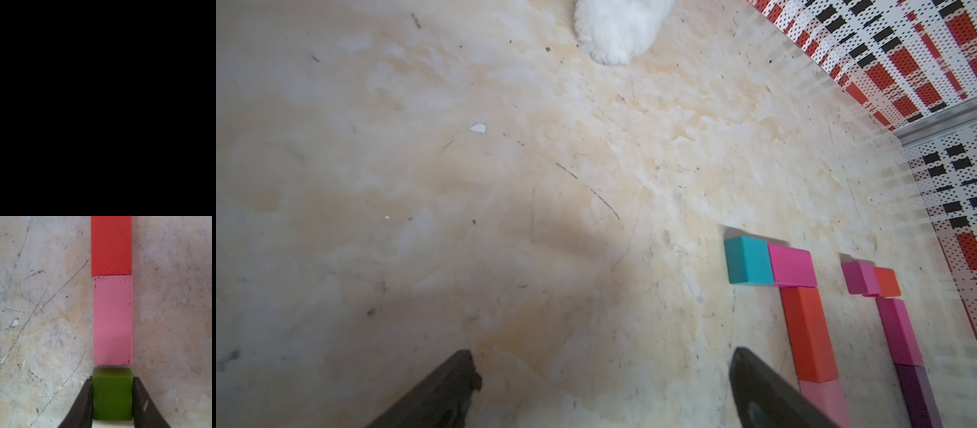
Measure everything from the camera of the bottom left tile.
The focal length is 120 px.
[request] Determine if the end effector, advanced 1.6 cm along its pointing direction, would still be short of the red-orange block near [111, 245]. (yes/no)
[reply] Yes
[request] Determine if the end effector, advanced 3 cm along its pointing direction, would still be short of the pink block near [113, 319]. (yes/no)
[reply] No
